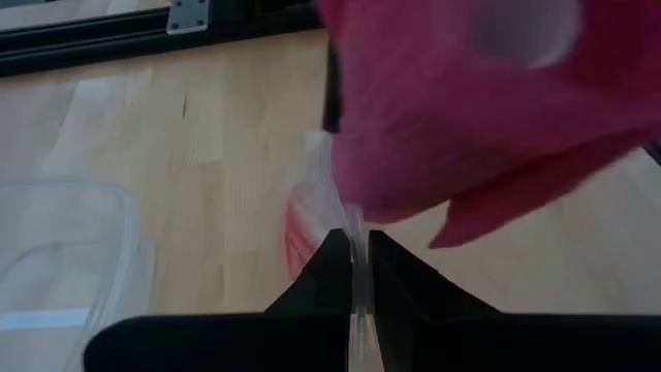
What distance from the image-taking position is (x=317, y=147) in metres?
0.320

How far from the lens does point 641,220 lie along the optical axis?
0.851 feet

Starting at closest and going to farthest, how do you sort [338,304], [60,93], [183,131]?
1. [338,304]
2. [183,131]
3. [60,93]

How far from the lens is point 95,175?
12.32 inches

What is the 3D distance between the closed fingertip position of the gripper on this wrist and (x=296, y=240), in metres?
0.160

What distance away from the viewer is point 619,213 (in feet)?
0.866

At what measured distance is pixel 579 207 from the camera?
0.881 ft

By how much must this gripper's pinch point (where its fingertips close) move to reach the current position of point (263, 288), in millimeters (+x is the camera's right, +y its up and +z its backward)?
(-60, -54, -134)

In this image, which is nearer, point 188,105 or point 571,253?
point 571,253

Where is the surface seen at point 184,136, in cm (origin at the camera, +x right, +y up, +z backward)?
(-15.0, 5.2, -33.6)

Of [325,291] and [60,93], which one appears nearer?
[325,291]

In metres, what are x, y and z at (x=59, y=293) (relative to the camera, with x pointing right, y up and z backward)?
(-0.206, -0.079, -0.249)

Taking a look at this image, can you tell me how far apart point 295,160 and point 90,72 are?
11.91 inches

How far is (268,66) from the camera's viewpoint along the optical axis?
39.4cm

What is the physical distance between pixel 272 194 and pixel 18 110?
0.326 metres

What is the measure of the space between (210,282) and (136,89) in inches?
10.44

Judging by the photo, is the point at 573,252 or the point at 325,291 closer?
the point at 325,291

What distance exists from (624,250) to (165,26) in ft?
1.745

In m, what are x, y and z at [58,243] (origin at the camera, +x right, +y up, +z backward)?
(-0.227, -0.045, -0.273)

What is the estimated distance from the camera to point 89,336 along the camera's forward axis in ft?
0.755

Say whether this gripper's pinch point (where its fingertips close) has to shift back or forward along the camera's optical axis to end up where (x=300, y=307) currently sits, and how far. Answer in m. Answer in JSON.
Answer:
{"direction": "back", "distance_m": 0.049}

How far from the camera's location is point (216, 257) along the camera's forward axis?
25.9 cm

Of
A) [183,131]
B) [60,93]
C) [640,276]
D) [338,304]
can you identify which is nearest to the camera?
[338,304]

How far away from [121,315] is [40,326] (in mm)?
57

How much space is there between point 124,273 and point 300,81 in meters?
0.254

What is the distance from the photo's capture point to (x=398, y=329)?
7.3 centimetres

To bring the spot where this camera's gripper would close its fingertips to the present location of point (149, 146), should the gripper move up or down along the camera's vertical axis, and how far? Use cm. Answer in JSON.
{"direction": "up", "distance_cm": 6.1}
